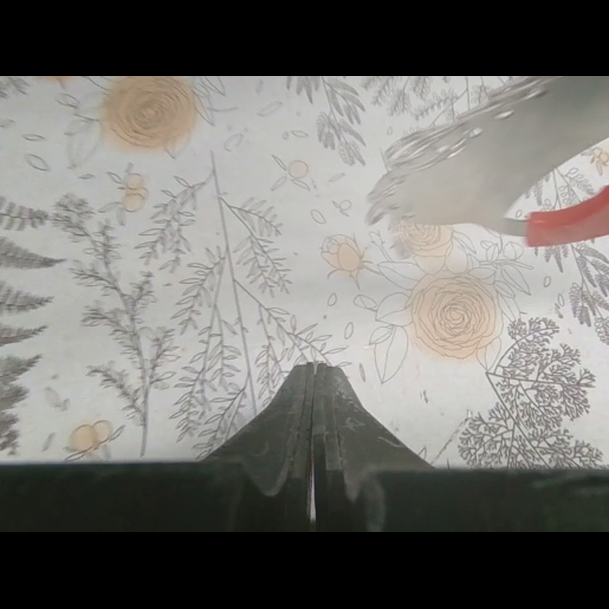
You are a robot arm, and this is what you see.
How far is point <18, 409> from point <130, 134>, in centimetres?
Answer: Approximately 13.3 centimeters.
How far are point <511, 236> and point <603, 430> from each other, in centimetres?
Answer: Just about 9.3 centimeters.
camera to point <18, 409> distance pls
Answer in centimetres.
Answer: About 21.3 centimeters from the camera.
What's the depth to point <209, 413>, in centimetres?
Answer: That's 21.2 centimeters.
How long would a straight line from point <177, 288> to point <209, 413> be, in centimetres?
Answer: About 5.7 centimeters.
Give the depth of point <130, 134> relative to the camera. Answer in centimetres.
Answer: It's about 24.5 centimeters away.
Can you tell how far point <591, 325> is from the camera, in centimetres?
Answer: The camera is 22.1 centimeters from point <591, 325>.
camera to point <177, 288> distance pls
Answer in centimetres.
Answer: Around 22.6 centimeters.
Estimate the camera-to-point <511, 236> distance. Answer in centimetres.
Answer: Roughly 22.4 centimeters from the viewpoint.
